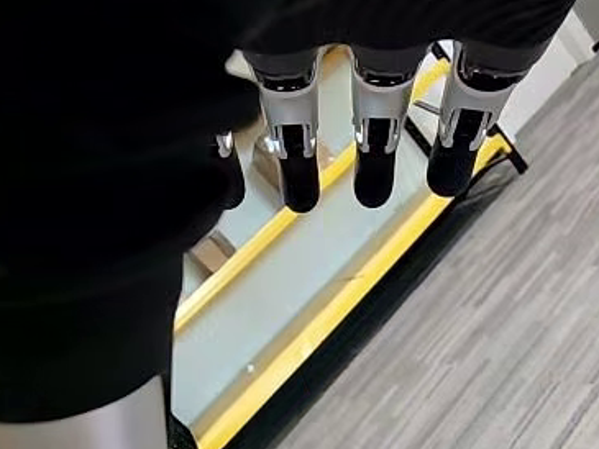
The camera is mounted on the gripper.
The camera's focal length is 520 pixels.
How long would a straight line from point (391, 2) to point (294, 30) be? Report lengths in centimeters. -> approx. 1.7 cm
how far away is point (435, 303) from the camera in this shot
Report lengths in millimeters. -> approx. 1335 mm
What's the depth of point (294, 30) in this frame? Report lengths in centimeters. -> approx. 8.8 cm
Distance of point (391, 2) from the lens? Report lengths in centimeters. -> approx. 7.9 cm
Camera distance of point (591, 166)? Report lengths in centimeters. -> approx. 127.6 cm
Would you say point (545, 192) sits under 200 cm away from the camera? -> yes
